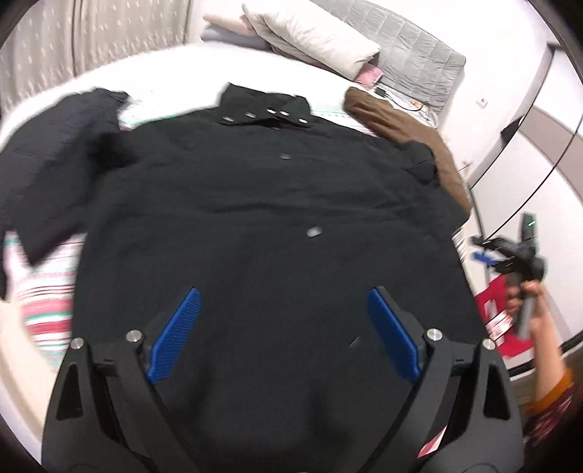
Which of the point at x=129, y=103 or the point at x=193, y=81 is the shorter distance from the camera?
The point at x=129, y=103
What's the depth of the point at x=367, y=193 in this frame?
35.9 cm
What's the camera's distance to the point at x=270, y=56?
97.9 cm
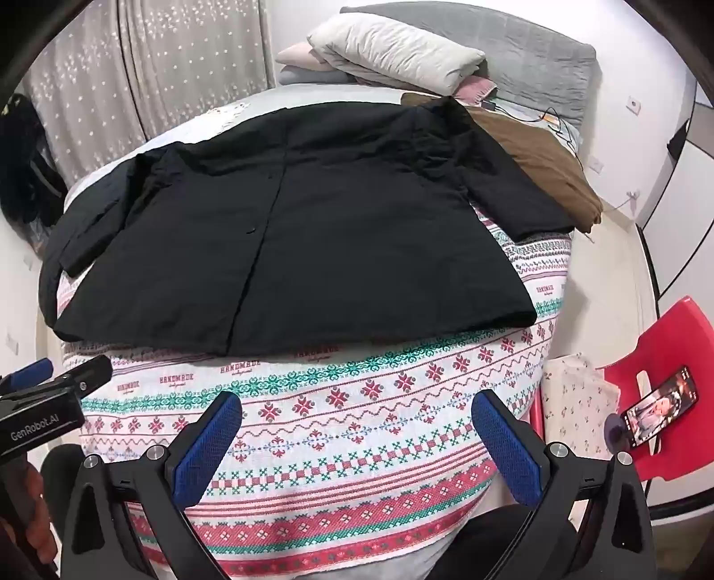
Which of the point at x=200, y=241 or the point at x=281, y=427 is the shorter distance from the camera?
The point at x=281, y=427
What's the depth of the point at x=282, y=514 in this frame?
14.5 cm
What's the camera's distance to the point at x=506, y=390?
21.2 cm
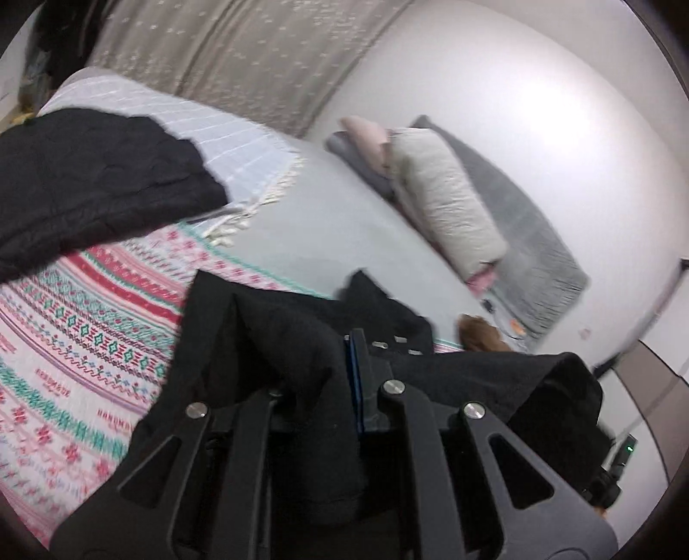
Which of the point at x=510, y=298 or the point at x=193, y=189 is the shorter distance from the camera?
The point at x=193, y=189
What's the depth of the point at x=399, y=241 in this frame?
92.9 cm
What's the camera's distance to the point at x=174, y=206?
27.4 cm
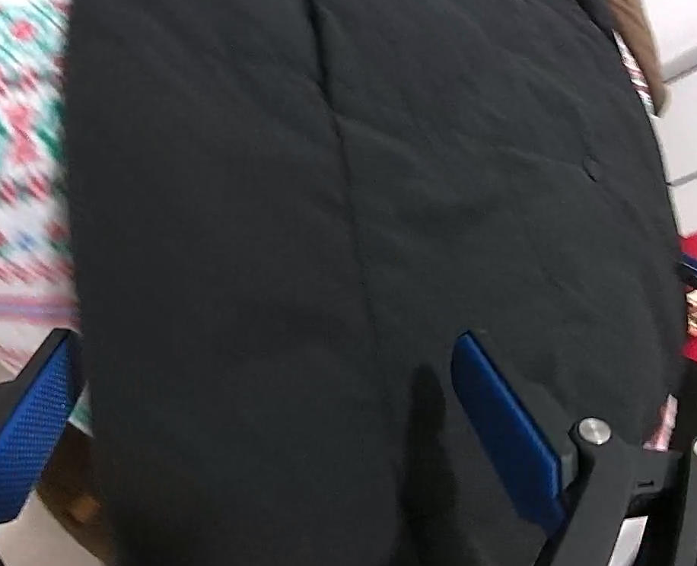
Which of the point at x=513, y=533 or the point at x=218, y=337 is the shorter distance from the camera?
The point at x=218, y=337
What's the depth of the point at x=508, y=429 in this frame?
9.0 cm
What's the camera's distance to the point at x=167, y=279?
9.9 cm
